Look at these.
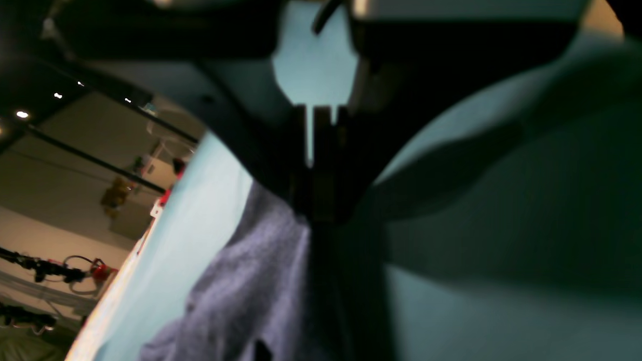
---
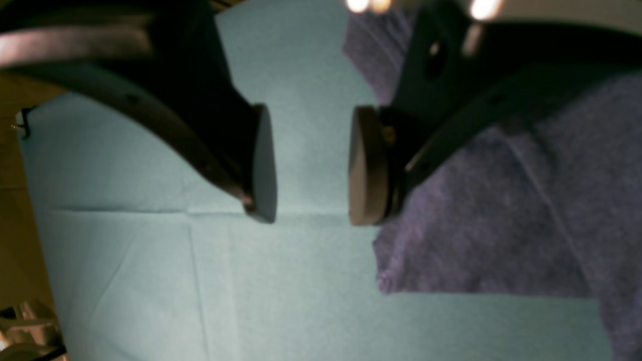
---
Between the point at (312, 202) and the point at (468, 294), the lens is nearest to the point at (468, 294).
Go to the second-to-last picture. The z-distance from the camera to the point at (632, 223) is two inches.
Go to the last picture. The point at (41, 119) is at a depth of nineteen inches.
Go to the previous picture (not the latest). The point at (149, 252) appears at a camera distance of twenty-three inches.
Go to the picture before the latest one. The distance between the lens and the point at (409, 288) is three inches.
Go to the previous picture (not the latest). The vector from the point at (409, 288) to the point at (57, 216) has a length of one hundred fifty-eight inches.
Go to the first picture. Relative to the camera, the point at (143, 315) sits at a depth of thirteen inches.
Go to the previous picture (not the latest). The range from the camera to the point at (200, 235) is twelve inches.
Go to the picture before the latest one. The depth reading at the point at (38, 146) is one hundred twenty-seven inches.
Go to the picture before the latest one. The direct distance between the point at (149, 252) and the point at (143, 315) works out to twelve inches.
